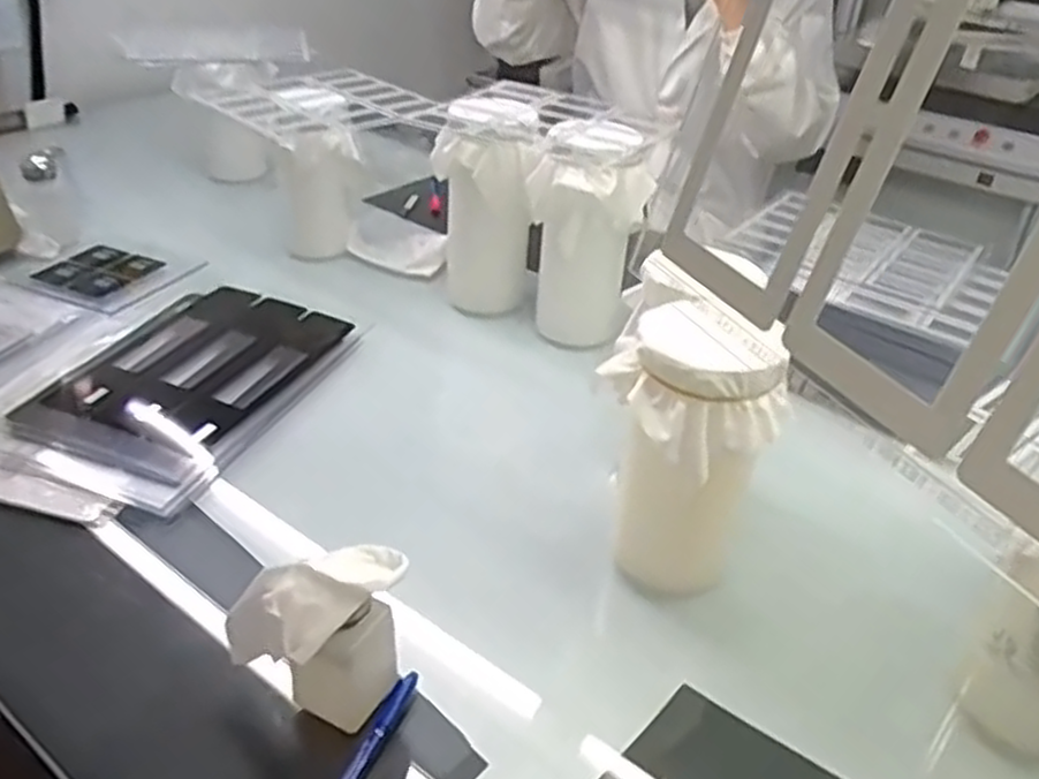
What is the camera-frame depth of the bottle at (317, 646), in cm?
57.9
